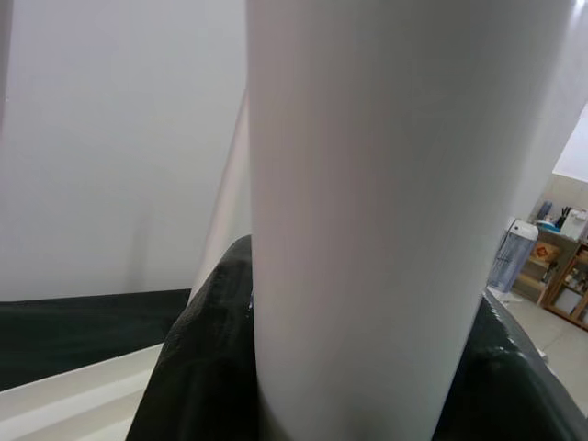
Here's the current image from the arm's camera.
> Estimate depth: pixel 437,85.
Roughly 0.048 m from the viewpoint.
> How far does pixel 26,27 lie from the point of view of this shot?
Estimated at 0.401 m.
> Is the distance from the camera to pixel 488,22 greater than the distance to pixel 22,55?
no
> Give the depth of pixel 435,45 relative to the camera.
Maybe 0.046 m.
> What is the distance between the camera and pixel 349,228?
0.057 m from the camera.
